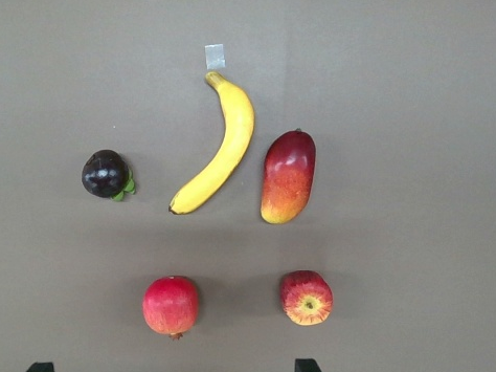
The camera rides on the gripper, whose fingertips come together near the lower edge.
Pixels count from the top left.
Q1. What's the approach-axis offset to the apple at (x=306, y=292) from the fingertips, in metres? Format: JSON
A1. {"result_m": 0.351}

Q2. What is the full left/right, up/down, forward/back move of the jaws toward the banana, in metres? Format: JSON Use signs: + is right and down and forward.
A2. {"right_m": 0.007, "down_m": -0.067, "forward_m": 0.370}

Q3. How far is the pomegranate at (x=171, y=303) beyond where the jaws currently end, along the gripper axis, in metres? Format: JSON
A3. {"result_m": 0.359}

Q4. Say whether the arm needs to shift left or right to align with the pomegranate at (x=171, y=303). Format: JSON
A4. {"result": "left"}

Q5. Quick one: lateral offset from the jaws to the apple at (x=306, y=292), in metres? Format: JSON Count right as positive.
A5. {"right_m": 0.142}

